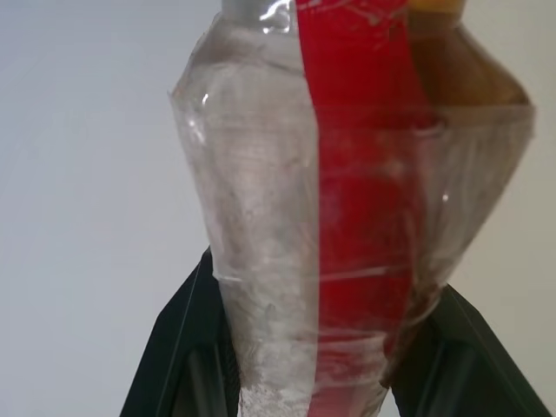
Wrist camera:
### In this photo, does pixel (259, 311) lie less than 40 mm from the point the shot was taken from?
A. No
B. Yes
A. No

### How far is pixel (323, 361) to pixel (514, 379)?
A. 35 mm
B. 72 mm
A. 35 mm

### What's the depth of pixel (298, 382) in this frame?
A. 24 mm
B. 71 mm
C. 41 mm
B. 71 mm

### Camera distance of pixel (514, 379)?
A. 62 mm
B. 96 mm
A. 62 mm

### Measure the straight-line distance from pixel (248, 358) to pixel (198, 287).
18 mm

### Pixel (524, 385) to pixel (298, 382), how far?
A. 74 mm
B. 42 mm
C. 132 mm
B. 42 mm

